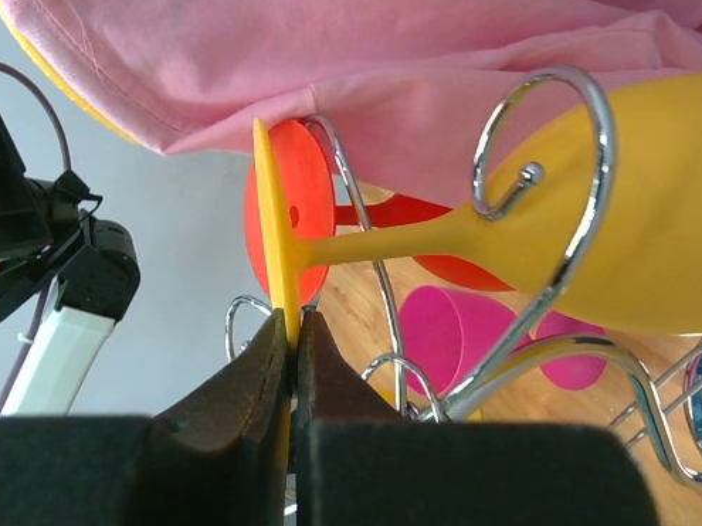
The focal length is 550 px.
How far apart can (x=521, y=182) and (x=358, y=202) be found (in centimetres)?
7.1

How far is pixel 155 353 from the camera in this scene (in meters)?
0.91

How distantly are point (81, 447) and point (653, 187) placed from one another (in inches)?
5.84

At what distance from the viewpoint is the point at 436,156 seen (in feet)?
0.78

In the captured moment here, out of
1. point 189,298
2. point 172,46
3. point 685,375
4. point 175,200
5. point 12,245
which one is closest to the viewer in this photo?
point 172,46

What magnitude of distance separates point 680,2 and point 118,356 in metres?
0.86

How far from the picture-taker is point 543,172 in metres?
0.15

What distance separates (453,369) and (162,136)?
12.20 inches

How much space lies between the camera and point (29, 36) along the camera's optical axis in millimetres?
182

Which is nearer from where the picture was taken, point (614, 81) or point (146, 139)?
point (146, 139)

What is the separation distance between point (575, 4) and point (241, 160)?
25.16 inches

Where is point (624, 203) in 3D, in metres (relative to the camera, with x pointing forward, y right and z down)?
(0.145, 0.071, -0.015)

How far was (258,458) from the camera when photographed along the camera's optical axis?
67 millimetres

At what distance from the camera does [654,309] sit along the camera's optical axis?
0.512 feet

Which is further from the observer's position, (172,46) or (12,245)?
(12,245)

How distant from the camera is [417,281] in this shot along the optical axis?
27.90 inches

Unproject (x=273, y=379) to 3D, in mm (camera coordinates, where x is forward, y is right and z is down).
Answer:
(97, -14, 20)

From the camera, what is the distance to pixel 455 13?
0.782 feet

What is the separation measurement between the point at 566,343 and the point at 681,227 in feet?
0.26

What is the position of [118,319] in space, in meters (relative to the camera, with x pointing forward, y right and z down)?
(0.491, -0.212, 0.052)

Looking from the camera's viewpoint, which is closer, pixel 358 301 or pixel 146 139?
pixel 146 139

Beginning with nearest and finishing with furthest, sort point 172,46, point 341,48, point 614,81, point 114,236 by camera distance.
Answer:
1. point 172,46
2. point 341,48
3. point 614,81
4. point 114,236

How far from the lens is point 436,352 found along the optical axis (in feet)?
1.48
